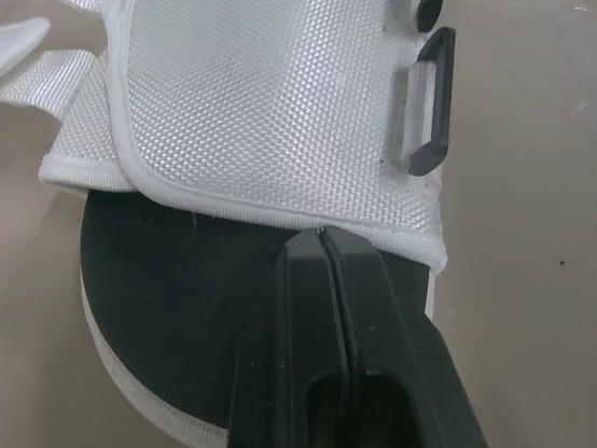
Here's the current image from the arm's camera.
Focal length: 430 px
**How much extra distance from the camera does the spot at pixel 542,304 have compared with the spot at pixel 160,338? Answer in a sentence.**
The spot at pixel 542,304 sits deeper in the scene than the spot at pixel 160,338, by 2.5 cm.

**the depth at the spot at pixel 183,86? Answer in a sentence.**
Looking through the camera, the spot at pixel 183,86 is about 11.0 cm away.

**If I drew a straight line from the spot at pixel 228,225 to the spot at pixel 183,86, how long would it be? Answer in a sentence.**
The segment joining the spot at pixel 228,225 and the spot at pixel 183,86 has a length of 4.0 cm.

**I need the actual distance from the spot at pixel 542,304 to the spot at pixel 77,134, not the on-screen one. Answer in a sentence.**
The Euclidean distance from the spot at pixel 542,304 to the spot at pixel 77,134 measures 13.3 cm.

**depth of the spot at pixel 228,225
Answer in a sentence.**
The depth of the spot at pixel 228,225 is 10.0 cm.

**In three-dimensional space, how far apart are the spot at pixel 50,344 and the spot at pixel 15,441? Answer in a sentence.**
The straight-line distance between the spot at pixel 50,344 and the spot at pixel 15,441 is 2.5 cm.

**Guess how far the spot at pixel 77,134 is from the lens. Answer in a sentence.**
The spot at pixel 77,134 sits 11.0 cm from the camera.

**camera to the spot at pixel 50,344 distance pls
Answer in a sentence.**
The spot at pixel 50,344 has a depth from the camera of 11.9 cm.

